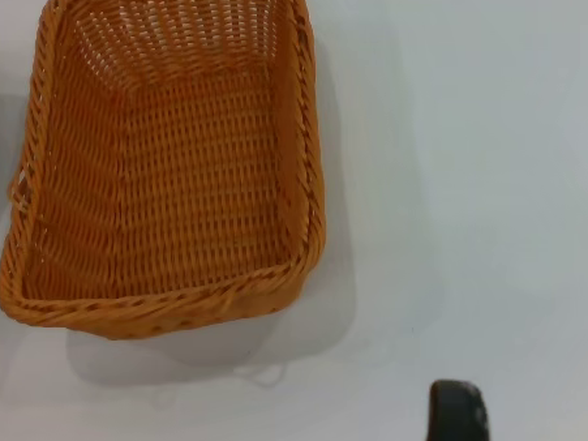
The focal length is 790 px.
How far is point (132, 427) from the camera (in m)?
0.498
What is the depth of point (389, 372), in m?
0.497
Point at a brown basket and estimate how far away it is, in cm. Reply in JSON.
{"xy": [163, 148], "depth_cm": 61.1}
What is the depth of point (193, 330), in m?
0.529
